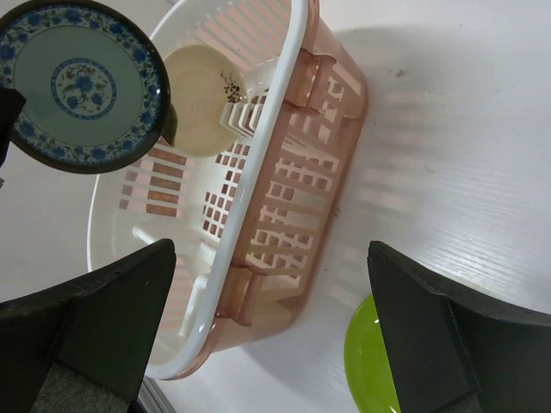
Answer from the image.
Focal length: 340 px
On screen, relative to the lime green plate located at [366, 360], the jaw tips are higher.
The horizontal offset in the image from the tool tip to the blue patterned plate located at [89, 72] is 17 cm left.
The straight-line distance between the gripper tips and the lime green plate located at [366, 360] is 24 cm.
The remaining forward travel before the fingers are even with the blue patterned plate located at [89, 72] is 20 cm.
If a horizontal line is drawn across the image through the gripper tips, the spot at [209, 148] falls above it.
